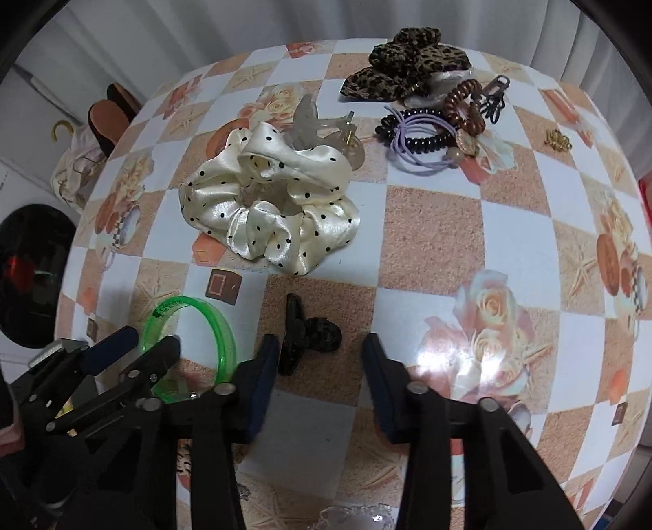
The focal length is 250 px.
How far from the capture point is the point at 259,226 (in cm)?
12.3

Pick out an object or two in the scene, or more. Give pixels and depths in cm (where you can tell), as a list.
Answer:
- leopard-print bow (404, 67)
- cream polka-dot scrunchie (269, 216): 11.7 cm
- bangle (192, 343)
- gold charm (556, 141)

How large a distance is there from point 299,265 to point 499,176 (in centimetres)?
15.5

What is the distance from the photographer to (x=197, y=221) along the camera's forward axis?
0.133 metres

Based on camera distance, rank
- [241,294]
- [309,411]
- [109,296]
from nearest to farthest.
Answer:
1. [309,411]
2. [241,294]
3. [109,296]

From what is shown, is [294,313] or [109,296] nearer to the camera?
[294,313]

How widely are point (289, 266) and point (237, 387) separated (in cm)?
7.2

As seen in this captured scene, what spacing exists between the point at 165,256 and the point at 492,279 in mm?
230

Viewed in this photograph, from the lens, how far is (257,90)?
0.205 meters

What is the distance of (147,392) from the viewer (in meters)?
0.098

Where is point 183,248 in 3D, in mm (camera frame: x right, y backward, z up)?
(-103, -169, 23)

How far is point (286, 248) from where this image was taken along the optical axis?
12.4cm

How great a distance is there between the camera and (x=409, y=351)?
0.406ft

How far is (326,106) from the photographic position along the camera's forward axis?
0.179 m

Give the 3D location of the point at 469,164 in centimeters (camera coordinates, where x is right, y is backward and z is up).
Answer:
(10.6, -14.1, 8.1)

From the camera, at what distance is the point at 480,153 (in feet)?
0.465

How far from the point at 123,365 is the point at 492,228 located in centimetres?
29.9

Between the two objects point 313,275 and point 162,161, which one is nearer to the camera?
point 313,275
